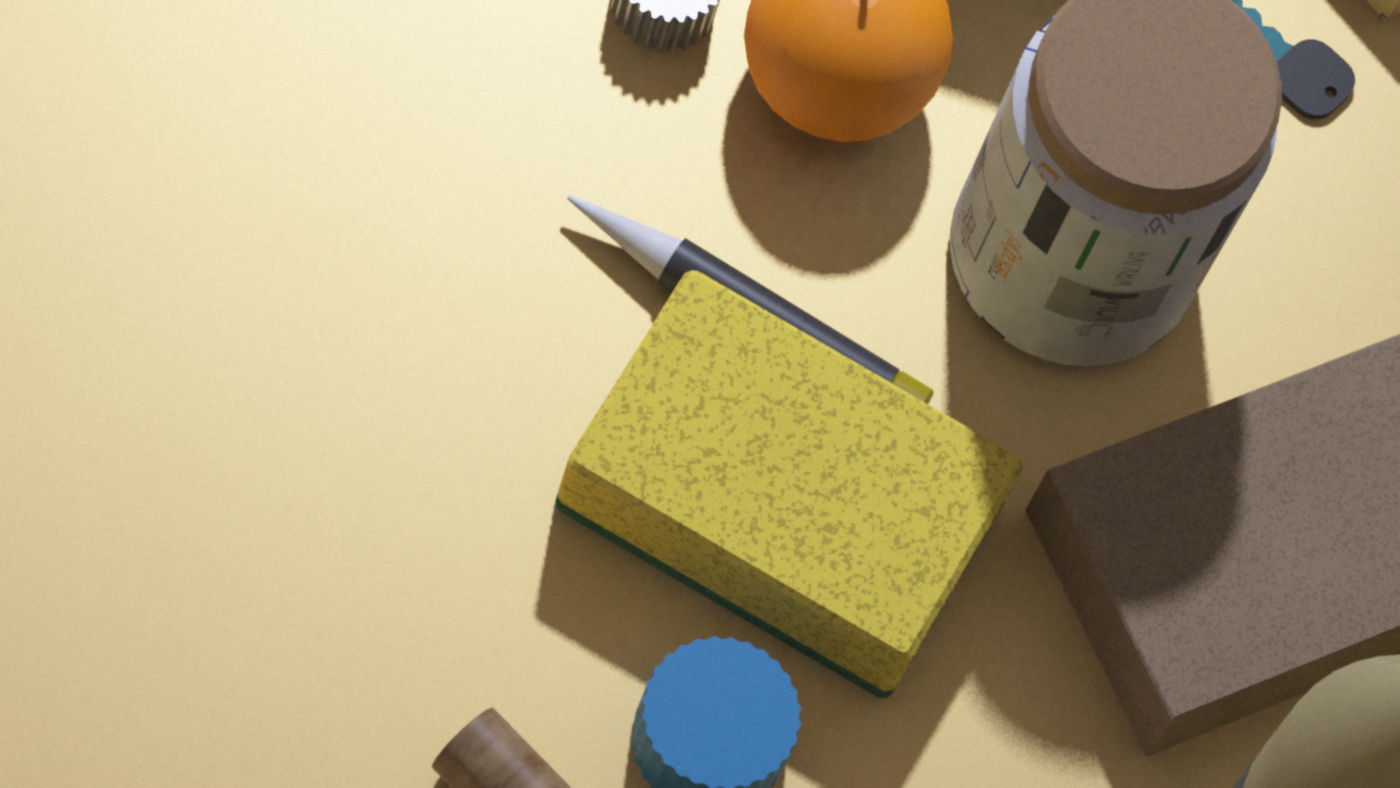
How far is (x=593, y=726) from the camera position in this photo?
1508 mm

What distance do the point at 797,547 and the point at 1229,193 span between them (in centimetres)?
16.1

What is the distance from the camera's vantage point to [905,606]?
4.909 ft

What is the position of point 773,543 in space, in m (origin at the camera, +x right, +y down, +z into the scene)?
(0.021, 0.043, 1.498)

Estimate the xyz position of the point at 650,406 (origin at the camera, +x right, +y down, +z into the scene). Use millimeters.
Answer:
(-14, 4, 1509)

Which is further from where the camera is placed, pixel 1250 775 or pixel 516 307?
pixel 516 307

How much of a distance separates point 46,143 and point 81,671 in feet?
0.548

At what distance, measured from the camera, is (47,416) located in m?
1.520

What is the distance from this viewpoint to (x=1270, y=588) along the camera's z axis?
1516 mm

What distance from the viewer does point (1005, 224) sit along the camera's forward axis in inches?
59.71

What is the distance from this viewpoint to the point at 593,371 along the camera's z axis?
1550 millimetres

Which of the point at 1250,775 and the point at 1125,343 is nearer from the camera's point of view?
the point at 1250,775

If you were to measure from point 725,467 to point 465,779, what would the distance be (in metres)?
0.119

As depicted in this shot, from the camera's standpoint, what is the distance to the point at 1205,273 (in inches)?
60.57

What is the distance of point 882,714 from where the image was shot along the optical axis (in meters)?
1.522

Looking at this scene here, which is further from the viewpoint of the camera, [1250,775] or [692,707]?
[692,707]

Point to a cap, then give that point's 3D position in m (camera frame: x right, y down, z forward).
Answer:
(716,718), at (0.005, 0.093, 1.487)

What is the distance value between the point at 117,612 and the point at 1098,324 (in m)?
0.301

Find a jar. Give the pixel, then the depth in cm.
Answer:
(1115,174), 145.9 cm
